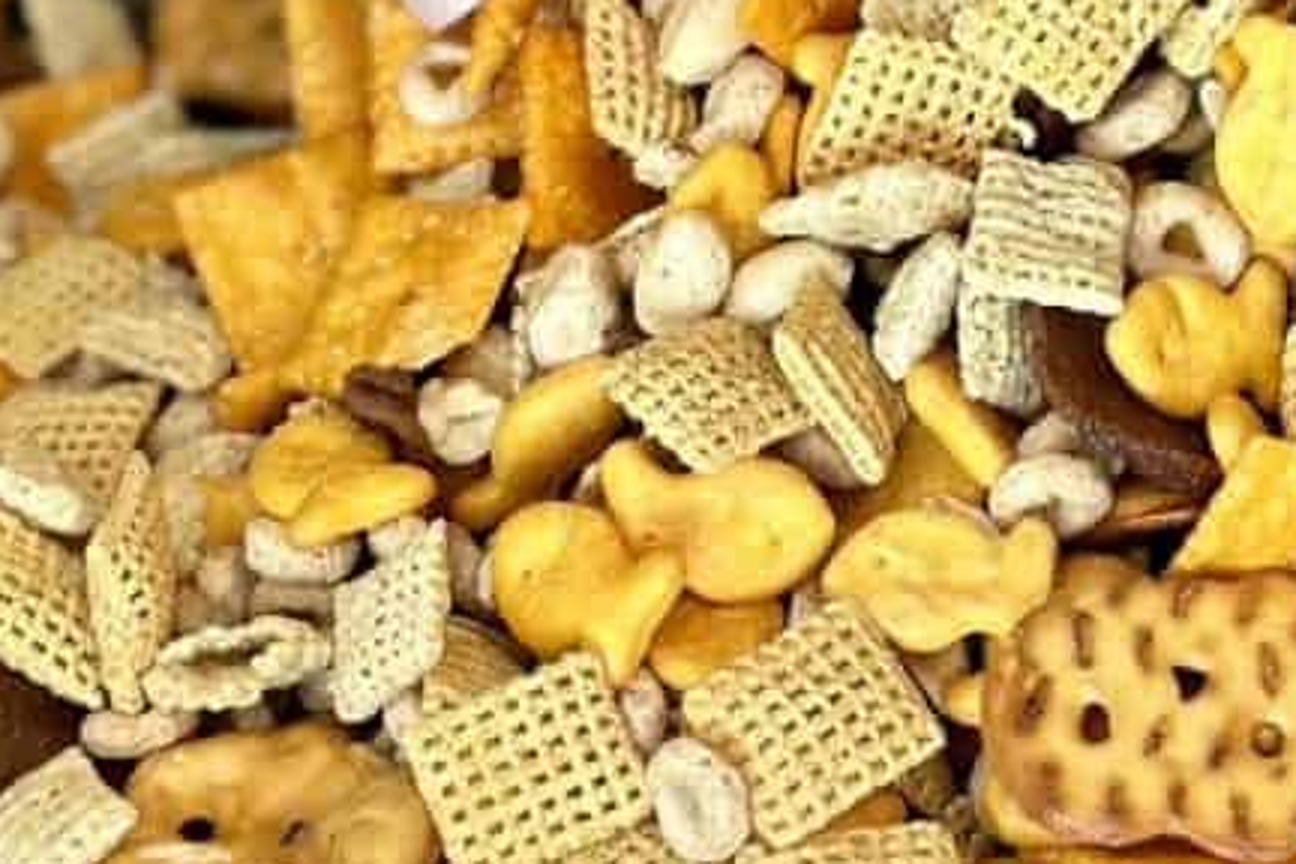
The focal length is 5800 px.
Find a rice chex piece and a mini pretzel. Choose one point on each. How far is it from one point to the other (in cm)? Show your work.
Rice chex piece: pixel (817, 721), depth ≈ 63.5 cm
Mini pretzel: pixel (1183, 715), depth ≈ 62.7 cm
Difference in the image plane ≈ 4.0 cm
Depth difference = 63.5 - 62.7 = 0.8 cm
Distance = sqrt(difference in the image plane^2 + depth difference^2) = sqrt(4.0^2 + 0.8^2) = 4.1 cm
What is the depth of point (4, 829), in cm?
64.2
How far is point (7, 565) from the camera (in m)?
0.66
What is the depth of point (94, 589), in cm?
66.1
